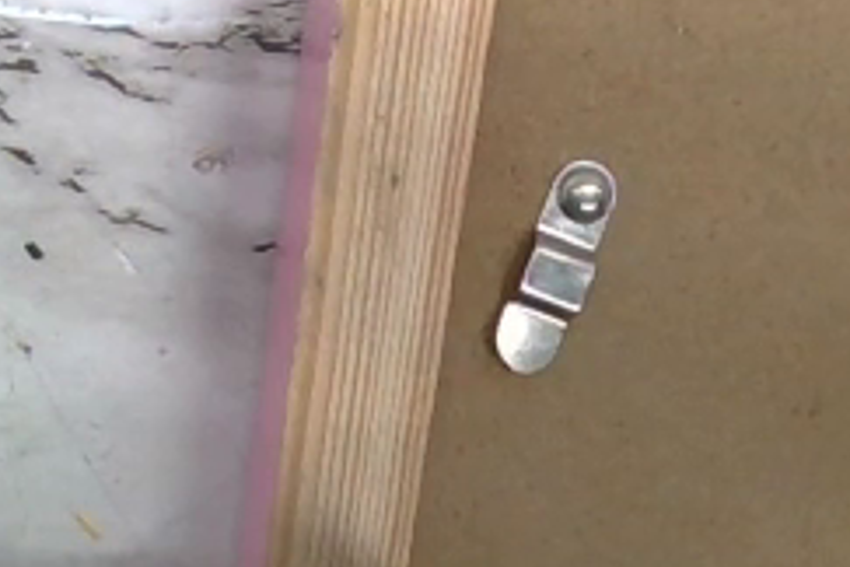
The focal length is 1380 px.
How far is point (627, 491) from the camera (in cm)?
16.1
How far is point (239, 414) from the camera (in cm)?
15.9
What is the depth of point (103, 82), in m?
0.145
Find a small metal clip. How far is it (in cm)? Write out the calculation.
Pixel: (575, 211)
Endpoints: (518, 368), (599, 163)
Apparent size = sqrt((599 - 518)**2 + (368 - 163)**2) = 220 px
True size ~ 2.4 cm
Distance from the camera = focal length * true size / apparent size = 1380 * 2.4 / 220 = 15.1 cm
